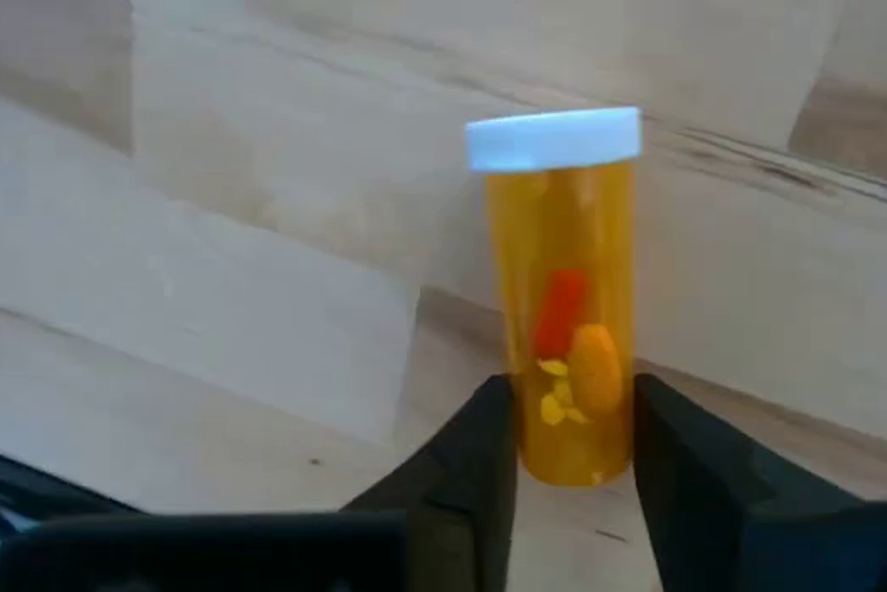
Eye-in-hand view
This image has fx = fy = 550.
(1) Suppose the white cap at x=584, y=137 and a cup placed at the exact middle of the image trade positions. Which way does the white cap at x=584, y=137 travel, left or right?
Solution: left
(2) As a diptych made by cutting this image in two, which panel omits the white cap at x=584, y=137, left or right?
Solution: left
